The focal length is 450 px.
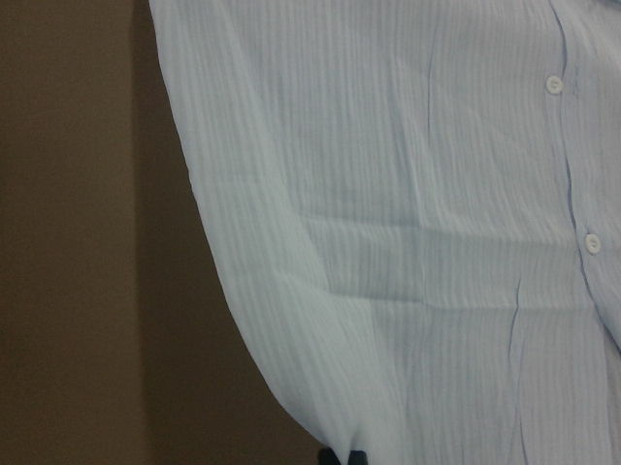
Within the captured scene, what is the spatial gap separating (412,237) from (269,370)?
120 mm

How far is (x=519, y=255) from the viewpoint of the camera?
268 millimetres

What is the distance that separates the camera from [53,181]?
21.3 cm

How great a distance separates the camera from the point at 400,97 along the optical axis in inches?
10.61

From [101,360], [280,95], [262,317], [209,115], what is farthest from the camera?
[280,95]

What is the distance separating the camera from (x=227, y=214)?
202mm

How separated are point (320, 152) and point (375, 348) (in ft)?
0.359

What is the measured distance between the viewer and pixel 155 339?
0.211m

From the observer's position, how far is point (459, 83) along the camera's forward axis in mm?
282

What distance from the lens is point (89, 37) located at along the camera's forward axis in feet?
0.757

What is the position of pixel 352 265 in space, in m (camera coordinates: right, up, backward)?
(0.022, -0.016, -0.241)

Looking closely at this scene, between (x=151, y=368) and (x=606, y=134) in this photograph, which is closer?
(x=151, y=368)

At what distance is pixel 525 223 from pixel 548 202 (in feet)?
0.078

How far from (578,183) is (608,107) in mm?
69

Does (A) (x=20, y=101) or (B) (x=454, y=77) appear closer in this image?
(A) (x=20, y=101)

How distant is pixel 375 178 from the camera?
0.836 ft

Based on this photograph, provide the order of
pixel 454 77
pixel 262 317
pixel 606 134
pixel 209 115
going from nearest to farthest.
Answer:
pixel 262 317
pixel 209 115
pixel 454 77
pixel 606 134

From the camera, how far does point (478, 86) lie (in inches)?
11.23

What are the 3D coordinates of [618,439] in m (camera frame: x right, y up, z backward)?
(0.180, -0.120, -0.261)

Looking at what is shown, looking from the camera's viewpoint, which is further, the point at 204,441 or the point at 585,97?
the point at 585,97

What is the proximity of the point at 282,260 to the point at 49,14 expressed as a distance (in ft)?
0.577

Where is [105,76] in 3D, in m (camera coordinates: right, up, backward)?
(-0.104, 0.081, -0.229)

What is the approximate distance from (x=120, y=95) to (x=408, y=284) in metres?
0.180
